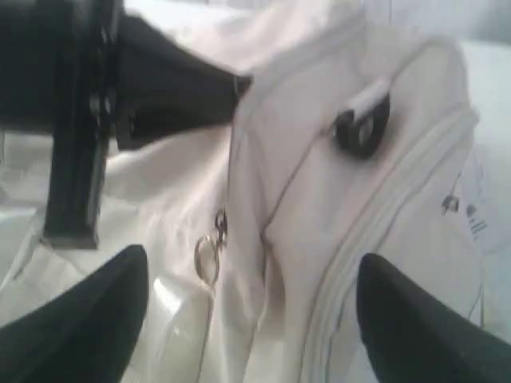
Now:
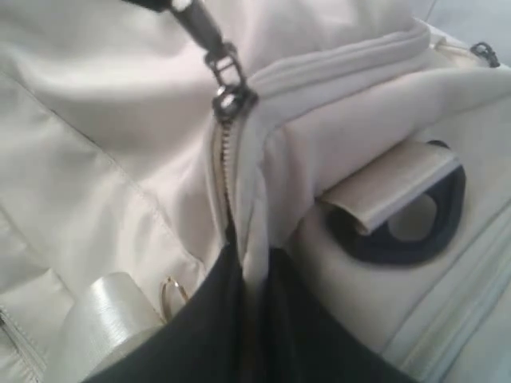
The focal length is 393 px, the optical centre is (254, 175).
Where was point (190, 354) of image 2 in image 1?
on the gripper
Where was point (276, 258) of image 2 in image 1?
on the gripper
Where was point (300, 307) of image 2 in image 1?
on the gripper
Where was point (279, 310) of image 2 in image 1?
on the gripper
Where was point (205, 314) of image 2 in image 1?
on the gripper
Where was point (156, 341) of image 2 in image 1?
on the gripper
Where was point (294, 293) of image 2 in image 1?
on the gripper
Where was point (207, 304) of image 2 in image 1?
on the gripper
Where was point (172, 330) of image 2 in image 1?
on the gripper
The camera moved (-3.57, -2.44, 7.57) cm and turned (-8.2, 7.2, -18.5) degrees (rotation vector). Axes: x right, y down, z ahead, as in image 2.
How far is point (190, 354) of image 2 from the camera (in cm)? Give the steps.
In image 1: it moves with the camera, so can't triangulate
Depth ≈ 6.6 cm
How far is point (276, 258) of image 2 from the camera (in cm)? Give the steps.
In image 1: it moves with the camera, so can't triangulate
Depth ≈ 10.8 cm
